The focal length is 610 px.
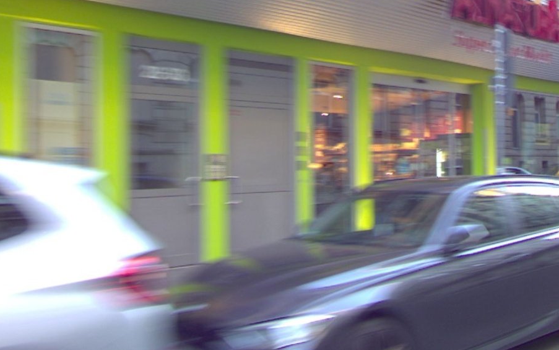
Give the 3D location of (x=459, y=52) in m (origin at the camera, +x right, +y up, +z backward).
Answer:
(3.42, 2.24, -11.47)

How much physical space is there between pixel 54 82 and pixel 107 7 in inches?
43.9

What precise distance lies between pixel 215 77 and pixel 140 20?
1.28m

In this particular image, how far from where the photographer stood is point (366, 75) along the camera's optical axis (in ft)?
34.0

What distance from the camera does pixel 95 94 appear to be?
7.54 metres

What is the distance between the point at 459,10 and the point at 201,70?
3956mm

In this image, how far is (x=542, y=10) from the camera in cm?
1057

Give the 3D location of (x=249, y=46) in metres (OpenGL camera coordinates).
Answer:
(-0.43, 1.81, -8.89)

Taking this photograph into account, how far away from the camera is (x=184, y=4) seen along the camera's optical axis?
7.86m

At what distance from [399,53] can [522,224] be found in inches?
259

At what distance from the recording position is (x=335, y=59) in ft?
32.8

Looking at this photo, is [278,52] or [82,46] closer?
[82,46]

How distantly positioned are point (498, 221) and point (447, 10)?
526 centimetres

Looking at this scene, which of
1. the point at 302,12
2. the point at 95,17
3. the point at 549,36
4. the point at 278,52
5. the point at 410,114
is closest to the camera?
the point at 95,17

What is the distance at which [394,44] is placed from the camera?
10.4m

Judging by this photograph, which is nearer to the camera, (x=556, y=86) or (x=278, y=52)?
(x=278, y=52)

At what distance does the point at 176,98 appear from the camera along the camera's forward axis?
27.0 ft

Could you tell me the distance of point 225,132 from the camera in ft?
28.5

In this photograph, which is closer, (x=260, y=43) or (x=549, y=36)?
(x=260, y=43)

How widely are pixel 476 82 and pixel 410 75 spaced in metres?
2.11

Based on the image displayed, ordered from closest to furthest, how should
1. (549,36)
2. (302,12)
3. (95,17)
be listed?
(95,17) < (302,12) < (549,36)

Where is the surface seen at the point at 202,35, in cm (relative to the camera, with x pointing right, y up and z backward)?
(-106, 185, -841)

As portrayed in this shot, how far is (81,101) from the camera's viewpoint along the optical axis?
7.95 metres
